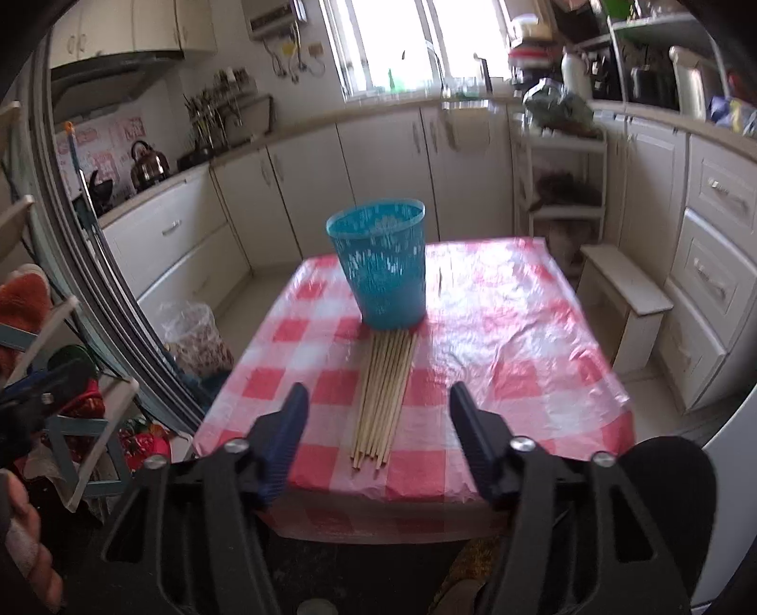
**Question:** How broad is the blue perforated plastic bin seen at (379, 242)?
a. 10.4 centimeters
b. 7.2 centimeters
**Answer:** a

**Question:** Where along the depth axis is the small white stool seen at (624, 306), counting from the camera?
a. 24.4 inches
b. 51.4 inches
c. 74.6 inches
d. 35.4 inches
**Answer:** a

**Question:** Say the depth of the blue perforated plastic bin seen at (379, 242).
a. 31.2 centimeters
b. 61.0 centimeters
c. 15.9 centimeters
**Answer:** a

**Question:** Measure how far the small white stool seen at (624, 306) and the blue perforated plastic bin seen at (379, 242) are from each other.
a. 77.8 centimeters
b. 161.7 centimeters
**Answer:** a

